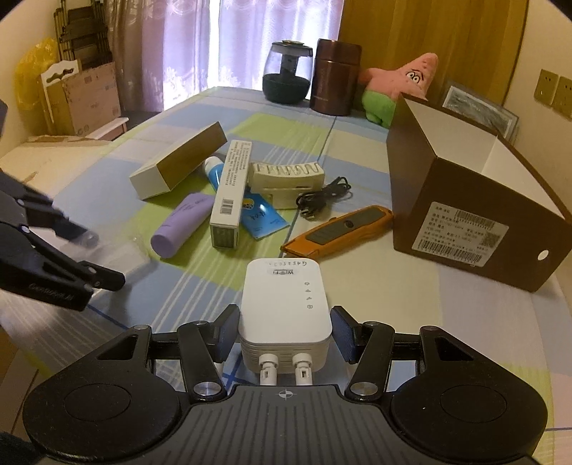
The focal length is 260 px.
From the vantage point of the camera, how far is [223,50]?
1287mm

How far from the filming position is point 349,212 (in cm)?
32.3

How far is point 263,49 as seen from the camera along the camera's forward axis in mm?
1261

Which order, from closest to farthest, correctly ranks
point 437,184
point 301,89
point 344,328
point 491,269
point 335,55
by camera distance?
point 344,328 < point 437,184 < point 491,269 < point 335,55 < point 301,89

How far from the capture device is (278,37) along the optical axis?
1195 millimetres

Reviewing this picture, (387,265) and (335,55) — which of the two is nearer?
(387,265)

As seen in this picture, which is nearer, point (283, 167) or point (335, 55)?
point (283, 167)

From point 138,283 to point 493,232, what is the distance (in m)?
0.359

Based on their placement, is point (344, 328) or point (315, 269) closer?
point (344, 328)

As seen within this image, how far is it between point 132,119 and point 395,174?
1908 mm

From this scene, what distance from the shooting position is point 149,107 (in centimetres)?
165.0

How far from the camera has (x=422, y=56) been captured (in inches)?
18.44

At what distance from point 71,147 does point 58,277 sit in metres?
1.381

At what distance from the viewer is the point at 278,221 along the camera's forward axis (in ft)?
0.969

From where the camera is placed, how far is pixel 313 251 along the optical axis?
0.250m

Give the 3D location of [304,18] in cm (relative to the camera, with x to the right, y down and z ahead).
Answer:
(11.1, -128.5, 109.2)

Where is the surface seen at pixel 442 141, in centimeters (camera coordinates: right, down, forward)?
(33.1, -22.4, 46.3)

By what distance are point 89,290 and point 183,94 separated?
1868 mm

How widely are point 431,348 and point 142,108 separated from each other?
226.6 cm

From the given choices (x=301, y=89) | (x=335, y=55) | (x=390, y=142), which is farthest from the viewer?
(x=301, y=89)

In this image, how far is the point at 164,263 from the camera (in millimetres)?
237

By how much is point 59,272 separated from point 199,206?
0.558 ft

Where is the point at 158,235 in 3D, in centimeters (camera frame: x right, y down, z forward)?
(-11.2, -1.1, 22.0)
